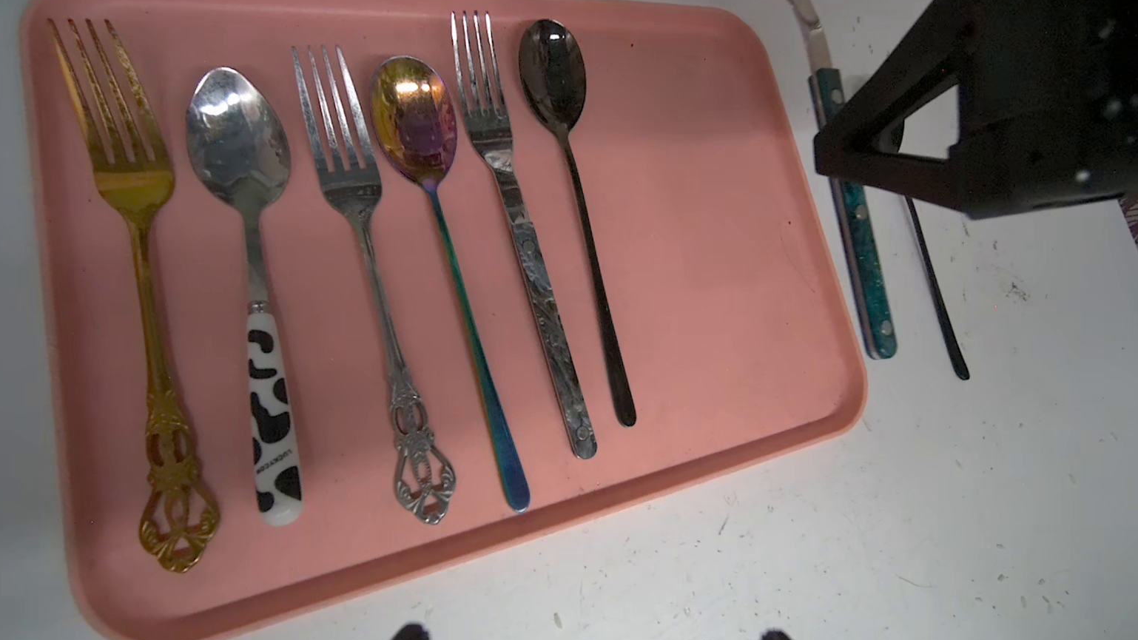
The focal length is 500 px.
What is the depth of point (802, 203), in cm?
33.1
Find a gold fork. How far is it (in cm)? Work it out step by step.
Pixel: (130, 165)
Edge pixels: (100, 42), (193, 565)
Span in the image = √((193 − 100)² + (565 − 42)²) = 531 px
Actual span ≈ 21.0 cm
Depth = focal length × actual span / span in the image = 500 × 21.0 / 531 = 19.8 cm
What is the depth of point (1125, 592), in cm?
36.3
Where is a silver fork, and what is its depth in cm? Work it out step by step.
Pixel: (481, 97)
Edge pixels: (462, 13), (571, 446)
Span in the image = √((571 − 462)² + (446 − 13)²) = 447 px
Actual span ≈ 23.1 cm
Depth = focal length × actual span / span in the image = 500 × 23.1 / 447 = 25.8 cm
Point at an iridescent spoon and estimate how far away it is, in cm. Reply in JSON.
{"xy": [411, 112], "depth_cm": 24.1}
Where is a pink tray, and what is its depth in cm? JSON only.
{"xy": [742, 356], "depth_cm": 29.5}
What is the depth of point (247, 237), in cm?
22.0
